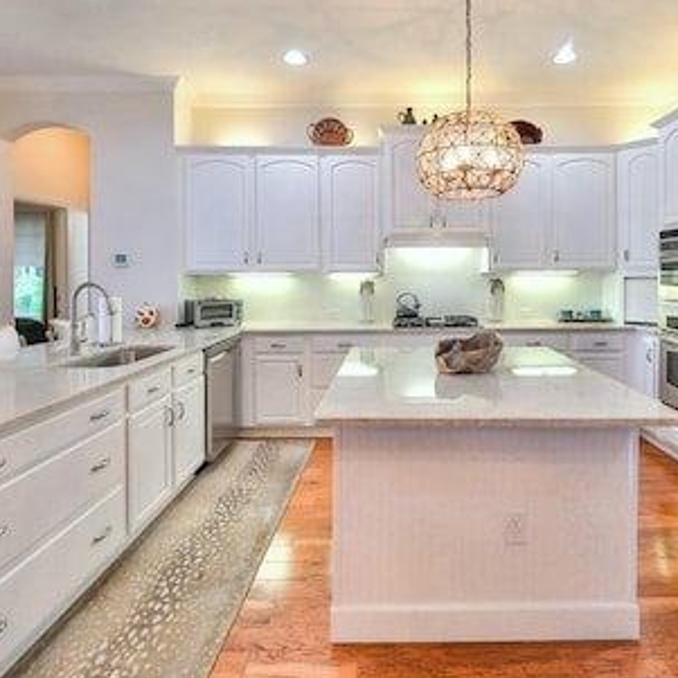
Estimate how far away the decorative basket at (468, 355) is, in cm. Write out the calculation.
Edges: (434, 358), (503, 346)
Physical size: about 32.5 cm
Size in pixels = sqrt((503 - 434)^2 + (358 - 346)^2) = 70 px
Focal length: about 530 px
Depth = focal length * physical size / size in pixels = 530 * 32.5 / 70 = 246.1 cm
